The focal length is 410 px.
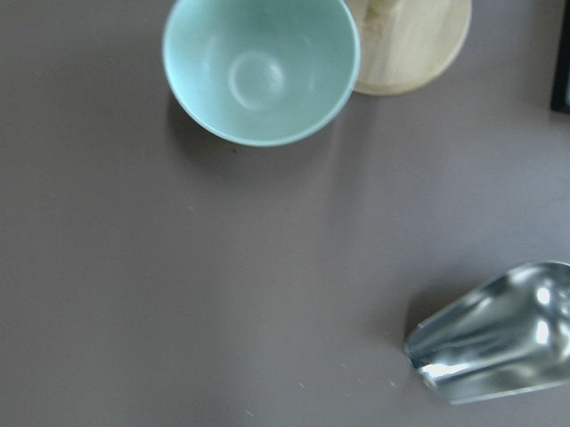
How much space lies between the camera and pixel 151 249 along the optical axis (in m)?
0.333

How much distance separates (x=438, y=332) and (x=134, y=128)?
0.966 ft

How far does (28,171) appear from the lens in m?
0.329

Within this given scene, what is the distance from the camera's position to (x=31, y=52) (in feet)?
1.091

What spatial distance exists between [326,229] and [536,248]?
7.19 inches

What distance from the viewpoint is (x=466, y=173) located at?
1.150ft

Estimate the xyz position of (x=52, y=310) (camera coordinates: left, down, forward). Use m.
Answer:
(0.185, 0.078, 0.327)

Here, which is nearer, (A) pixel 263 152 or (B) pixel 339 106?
(B) pixel 339 106

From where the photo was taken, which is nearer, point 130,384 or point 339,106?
point 339,106

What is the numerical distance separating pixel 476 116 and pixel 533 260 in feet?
0.438

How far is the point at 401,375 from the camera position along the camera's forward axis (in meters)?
0.342

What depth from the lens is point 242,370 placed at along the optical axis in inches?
13.15

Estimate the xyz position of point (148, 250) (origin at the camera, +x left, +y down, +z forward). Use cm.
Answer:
(11.1, 3.1, 33.3)

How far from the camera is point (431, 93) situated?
1.154 ft

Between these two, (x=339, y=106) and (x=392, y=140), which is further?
(x=392, y=140)

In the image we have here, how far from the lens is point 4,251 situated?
0.326 m

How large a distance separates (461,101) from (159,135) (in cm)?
25.6

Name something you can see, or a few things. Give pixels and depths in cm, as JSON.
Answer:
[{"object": "glossy green bowl", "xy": [260, 68], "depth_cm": 33.9}, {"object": "shiny steel scoop", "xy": [500, 334], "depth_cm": 31.7}]
